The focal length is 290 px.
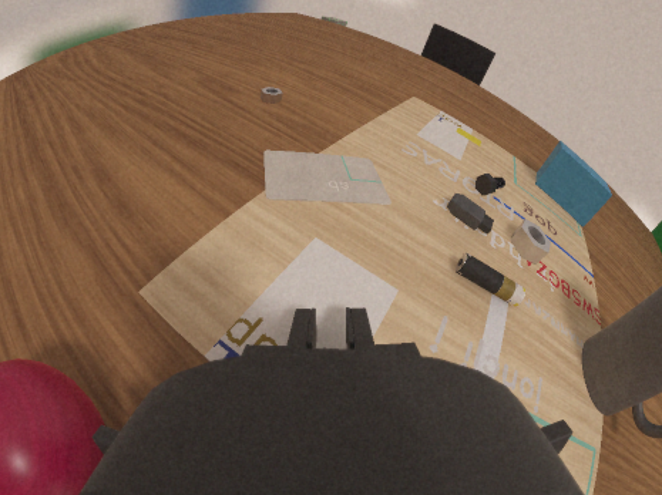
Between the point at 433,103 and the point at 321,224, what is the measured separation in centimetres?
34.6

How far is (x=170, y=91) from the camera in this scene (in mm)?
242

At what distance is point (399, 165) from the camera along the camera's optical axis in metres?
0.237

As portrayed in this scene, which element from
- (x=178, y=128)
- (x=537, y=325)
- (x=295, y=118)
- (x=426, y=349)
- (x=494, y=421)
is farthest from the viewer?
(x=295, y=118)

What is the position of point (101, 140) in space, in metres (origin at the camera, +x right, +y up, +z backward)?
(-0.186, 0.088, -0.175)

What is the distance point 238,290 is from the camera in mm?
132

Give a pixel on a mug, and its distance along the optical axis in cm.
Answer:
(629, 350), 11.0 cm

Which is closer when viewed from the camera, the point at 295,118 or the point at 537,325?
the point at 537,325

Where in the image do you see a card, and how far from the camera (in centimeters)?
(322, 178), 19.8 centimeters

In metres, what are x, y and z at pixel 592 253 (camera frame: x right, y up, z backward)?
(0.322, -0.007, -0.258)

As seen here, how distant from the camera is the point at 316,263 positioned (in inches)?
6.01

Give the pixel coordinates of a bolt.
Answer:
(489, 184)

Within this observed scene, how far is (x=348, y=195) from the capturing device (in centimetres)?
19.3

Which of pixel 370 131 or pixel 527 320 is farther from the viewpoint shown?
pixel 370 131

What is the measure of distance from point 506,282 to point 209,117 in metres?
0.261

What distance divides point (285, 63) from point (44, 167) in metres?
0.332

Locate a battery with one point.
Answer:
(490, 279)

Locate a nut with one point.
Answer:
[528,245]

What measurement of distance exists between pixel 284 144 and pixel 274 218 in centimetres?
8.2

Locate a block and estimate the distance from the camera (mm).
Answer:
[573, 184], 277 mm

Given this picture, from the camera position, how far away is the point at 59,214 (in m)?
0.126

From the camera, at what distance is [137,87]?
24.0 cm

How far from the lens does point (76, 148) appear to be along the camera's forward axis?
16.3cm
